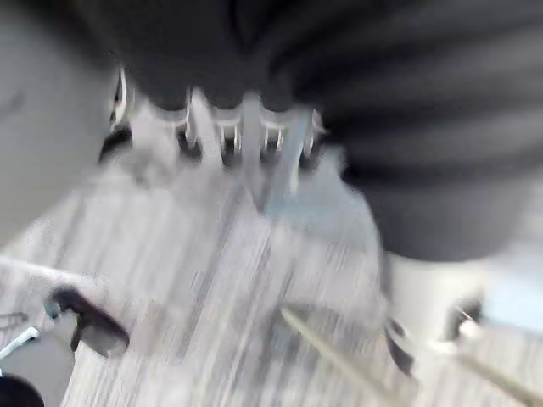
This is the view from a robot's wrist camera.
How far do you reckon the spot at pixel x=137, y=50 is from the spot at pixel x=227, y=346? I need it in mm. 662 millimeters
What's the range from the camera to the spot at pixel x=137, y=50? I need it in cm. 8.6 centimeters
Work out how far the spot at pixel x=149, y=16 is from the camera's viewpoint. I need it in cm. 7.5 centimeters
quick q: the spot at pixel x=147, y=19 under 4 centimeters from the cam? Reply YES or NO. NO
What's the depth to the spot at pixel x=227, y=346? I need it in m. 0.622 meters
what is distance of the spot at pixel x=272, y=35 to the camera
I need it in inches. 2.5 inches
